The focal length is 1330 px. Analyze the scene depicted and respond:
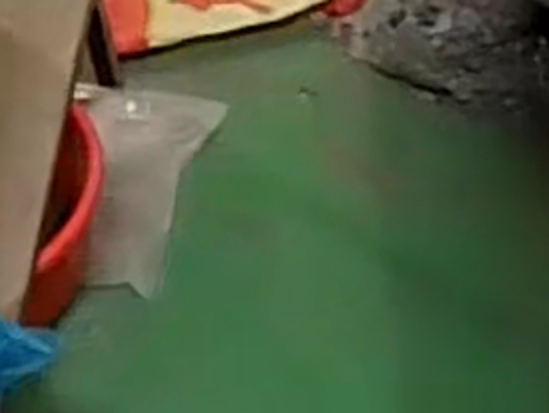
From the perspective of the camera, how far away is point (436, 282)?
64.19 inches

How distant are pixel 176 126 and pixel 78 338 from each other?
375mm

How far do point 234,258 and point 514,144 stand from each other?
15.07 inches

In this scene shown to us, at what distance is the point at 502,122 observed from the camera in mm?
1701

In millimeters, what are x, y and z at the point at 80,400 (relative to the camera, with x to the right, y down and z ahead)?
(-224, 224, 1539)

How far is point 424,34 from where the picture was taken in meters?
1.828

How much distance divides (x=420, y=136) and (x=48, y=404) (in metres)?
0.576

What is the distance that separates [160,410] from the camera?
60.99 inches

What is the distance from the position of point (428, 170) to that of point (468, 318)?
205mm

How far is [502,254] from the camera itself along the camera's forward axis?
1.626 meters

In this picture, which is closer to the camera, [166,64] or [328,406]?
[328,406]

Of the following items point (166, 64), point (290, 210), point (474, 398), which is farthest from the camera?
point (166, 64)

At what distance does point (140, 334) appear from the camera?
1.603m

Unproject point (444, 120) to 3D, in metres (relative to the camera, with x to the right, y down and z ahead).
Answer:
(0.216, -0.109, 1.695)

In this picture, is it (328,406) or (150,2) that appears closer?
(328,406)

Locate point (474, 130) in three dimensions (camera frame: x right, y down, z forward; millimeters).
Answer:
(253, -96, 1685)

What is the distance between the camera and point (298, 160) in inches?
69.78

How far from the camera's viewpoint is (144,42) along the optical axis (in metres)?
2.016

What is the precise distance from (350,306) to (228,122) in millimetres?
361

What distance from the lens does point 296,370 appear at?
5.241ft

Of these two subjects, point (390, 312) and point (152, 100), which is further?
point (152, 100)

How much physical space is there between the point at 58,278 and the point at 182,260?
0.506 ft

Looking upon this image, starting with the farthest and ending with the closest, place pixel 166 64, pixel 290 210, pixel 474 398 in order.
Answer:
1. pixel 166 64
2. pixel 290 210
3. pixel 474 398
